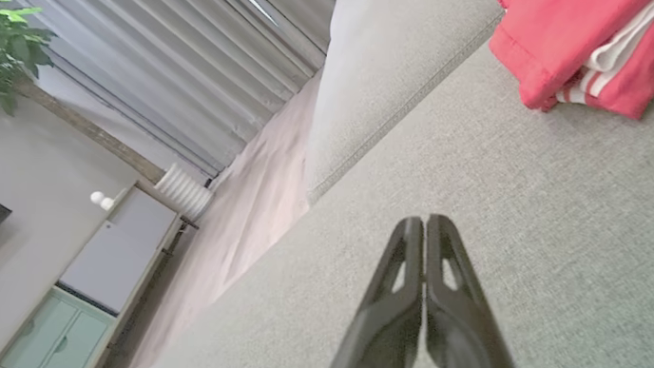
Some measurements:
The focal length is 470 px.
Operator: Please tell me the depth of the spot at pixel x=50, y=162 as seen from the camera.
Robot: It's 3.346 meters away.
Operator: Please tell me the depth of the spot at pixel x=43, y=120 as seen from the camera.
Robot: It's 3.535 meters away.
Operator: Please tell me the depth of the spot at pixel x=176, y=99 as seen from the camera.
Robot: It's 4.044 meters away.
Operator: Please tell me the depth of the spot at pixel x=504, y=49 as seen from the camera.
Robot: It's 0.296 meters away.
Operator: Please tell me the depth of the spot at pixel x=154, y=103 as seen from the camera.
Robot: It's 4.077 meters away.
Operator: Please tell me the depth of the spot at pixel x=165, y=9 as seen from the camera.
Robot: It's 3.699 meters away.
